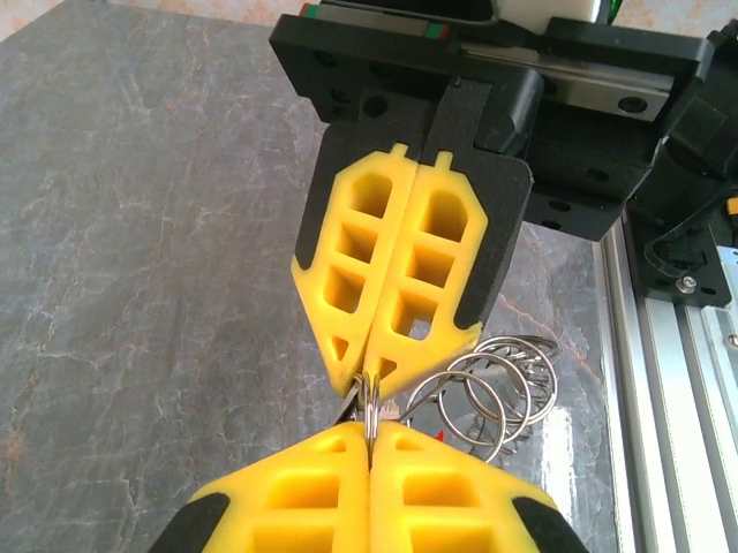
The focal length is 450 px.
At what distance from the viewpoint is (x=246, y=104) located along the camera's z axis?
1.629 ft

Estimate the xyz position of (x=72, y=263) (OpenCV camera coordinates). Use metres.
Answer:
(-0.231, -0.011, 0.357)

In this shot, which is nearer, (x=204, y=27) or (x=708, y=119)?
(x=708, y=119)

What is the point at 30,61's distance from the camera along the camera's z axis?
0.535 m

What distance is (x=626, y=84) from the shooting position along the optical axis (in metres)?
0.101

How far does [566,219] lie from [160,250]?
1.053 feet

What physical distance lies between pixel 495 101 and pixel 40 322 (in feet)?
1.153

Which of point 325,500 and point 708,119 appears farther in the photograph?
point 708,119

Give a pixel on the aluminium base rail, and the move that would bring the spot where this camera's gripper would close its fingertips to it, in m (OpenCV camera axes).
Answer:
(675, 357), offset (0.224, 0.023, 0.231)

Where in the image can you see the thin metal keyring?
(371,401)

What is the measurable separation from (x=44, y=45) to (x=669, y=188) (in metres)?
0.707

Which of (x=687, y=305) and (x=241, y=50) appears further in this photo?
(x=241, y=50)

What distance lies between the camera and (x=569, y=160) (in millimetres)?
123

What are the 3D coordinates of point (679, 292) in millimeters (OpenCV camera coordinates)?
(246, 11, 350)

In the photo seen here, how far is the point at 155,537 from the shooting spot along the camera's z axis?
0.247 m

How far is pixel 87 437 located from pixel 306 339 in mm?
148

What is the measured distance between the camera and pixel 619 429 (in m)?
0.292

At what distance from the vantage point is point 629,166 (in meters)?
0.117

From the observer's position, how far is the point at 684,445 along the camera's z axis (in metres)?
0.287
